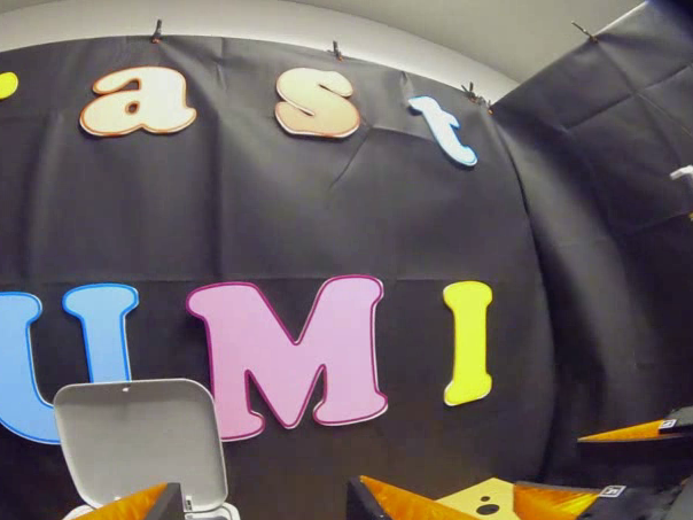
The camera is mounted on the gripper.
Could you estimate how far the spot at pixel x=16, y=232 is from the camera (inches)? Round it. Reply in plain English. -> About 17 inches.
Could you estimate how far the spot at pixel x=492, y=180 is from the camera (inches)? Round it. Reply in plain English. -> About 36 inches.
Could you estimate how far the spot at pixel x=273, y=93 is from the camera (inches)? Round it. Reply in plain English. -> About 29 inches.
Could you estimate how far the spot at pixel x=437, y=432 is from the camera (inches)? Round it. Reply in plain English. -> About 27 inches.
Could you estimate how far the spot at pixel x=367, y=509 is from the camera (inches)? Round it. Reply in plain English. -> About 4 inches.
Could you estimate how far the spot at pixel x=177, y=75 is from the camera (inches)? Round it. Reply in plain English. -> About 25 inches.
Please report the distance between the lens and the spot at pixel x=160, y=75. Give it in inches. Round it. Reply in plain English. -> Roughly 25 inches from the viewpoint.
I'd like to know the distance between the spot at pixel x=492, y=180 and the spot at pixel x=367, y=509. Give it in inches. Round it. Reply in plain English. -> 38 inches
